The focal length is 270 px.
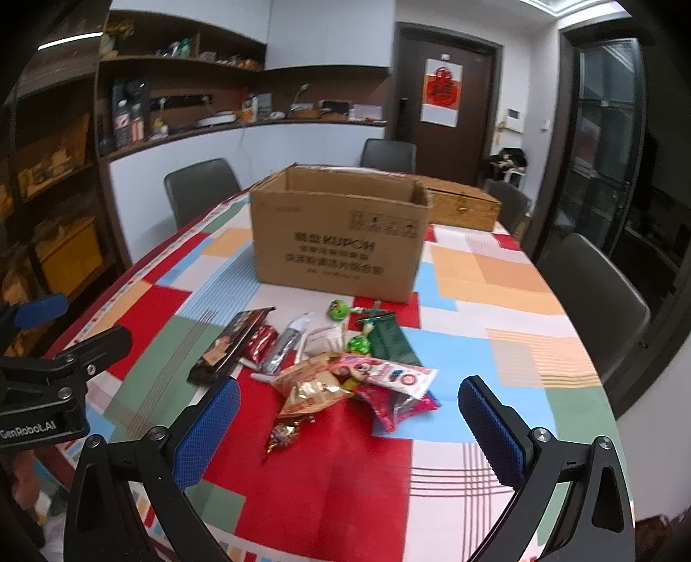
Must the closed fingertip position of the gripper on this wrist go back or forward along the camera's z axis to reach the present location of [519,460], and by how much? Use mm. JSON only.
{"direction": "back", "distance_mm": 74}

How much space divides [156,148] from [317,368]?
4.034 feet

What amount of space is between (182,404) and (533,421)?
0.388 m

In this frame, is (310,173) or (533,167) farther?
(533,167)

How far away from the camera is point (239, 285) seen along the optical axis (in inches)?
15.48

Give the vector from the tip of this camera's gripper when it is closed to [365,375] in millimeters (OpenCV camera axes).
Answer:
(13, 36, 113)

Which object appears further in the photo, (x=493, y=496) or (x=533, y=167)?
(x=533, y=167)

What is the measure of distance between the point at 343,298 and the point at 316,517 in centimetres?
28.5

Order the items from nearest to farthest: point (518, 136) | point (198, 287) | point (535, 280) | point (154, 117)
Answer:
point (198, 287) < point (535, 280) < point (154, 117) < point (518, 136)

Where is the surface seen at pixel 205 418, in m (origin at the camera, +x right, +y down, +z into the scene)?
(-0.050, 0.042, 0.076)

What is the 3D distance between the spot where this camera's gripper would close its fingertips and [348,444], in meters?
0.129

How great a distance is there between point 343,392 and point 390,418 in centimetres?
4.8

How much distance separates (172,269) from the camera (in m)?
0.418

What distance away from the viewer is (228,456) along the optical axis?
192 mm

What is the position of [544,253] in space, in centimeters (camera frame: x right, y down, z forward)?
(149.8, -33.8, 163.3)

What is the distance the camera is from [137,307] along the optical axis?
0.330 m

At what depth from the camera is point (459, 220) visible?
25.60 inches

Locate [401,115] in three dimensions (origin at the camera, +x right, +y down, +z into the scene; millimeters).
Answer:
(478, -1688, 2013)

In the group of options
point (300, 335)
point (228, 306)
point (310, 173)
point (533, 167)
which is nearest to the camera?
point (300, 335)

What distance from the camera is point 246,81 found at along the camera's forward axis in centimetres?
172.9

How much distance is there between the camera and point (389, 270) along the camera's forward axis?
346 millimetres

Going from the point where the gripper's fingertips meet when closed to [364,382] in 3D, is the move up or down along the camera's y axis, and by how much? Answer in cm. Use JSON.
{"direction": "down", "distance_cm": 4.4}

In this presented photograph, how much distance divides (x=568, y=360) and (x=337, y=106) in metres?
2.375

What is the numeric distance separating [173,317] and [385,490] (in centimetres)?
34.6

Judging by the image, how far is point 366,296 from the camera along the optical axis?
382 mm

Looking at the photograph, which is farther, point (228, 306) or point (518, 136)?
point (518, 136)

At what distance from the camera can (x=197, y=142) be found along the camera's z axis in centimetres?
105.1
